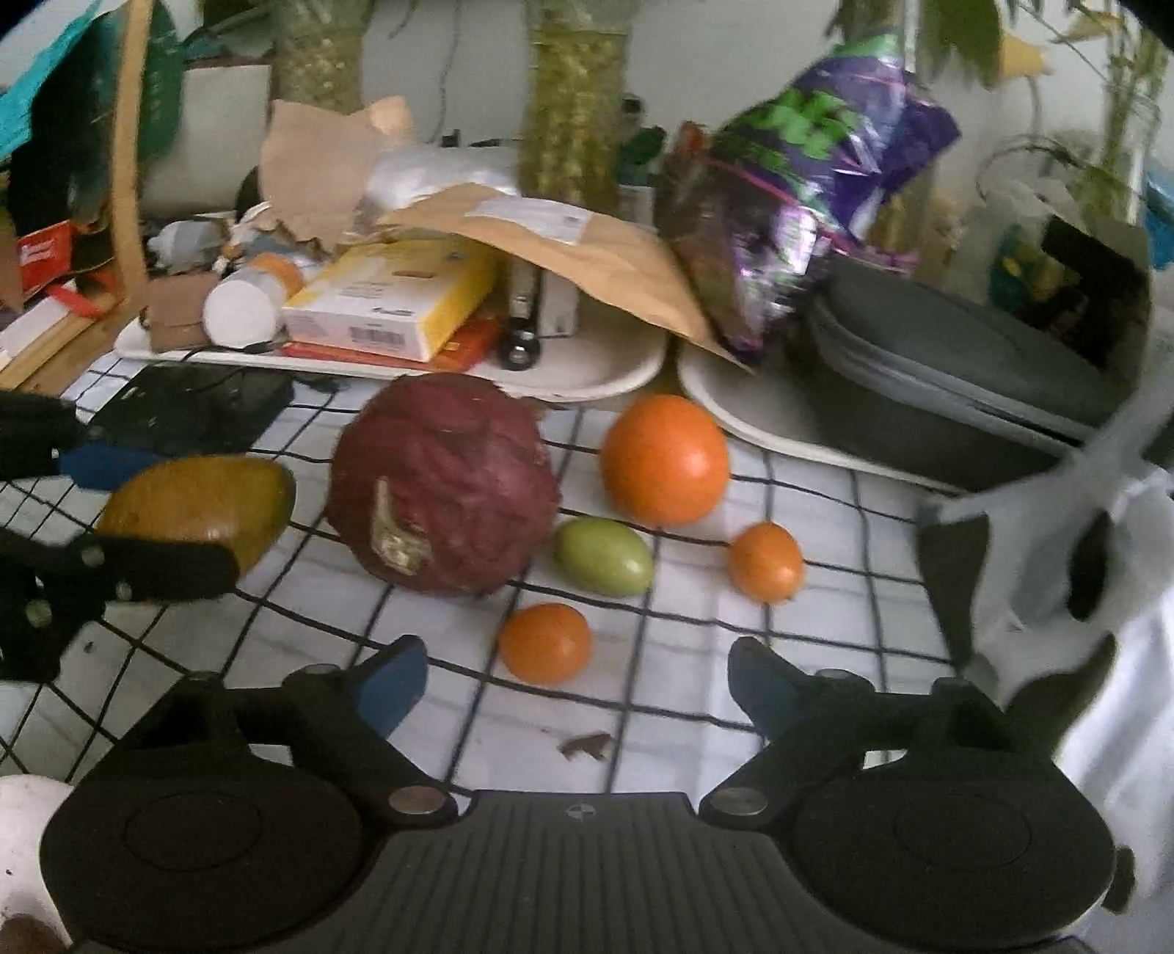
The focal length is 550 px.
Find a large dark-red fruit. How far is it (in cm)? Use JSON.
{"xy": [441, 481], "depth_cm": 15.0}
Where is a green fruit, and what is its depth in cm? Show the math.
Pixel: (602, 555)
Edge pixels: (595, 594), (612, 519)
Size in pixels = √((612 - 595)² + (594 - 519)²) = 77 px
Physical size ≈ 2.7 cm
Depth = focal length · physical size / size in pixels = 550 · 2.7 / 77 = 19.3 cm
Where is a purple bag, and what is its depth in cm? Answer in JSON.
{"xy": [800, 184], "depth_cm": 23.0}
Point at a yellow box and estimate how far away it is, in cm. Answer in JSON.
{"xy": [389, 301], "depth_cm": 28.5}
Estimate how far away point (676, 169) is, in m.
0.561
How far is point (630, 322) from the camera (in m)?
0.321
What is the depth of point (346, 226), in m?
0.322
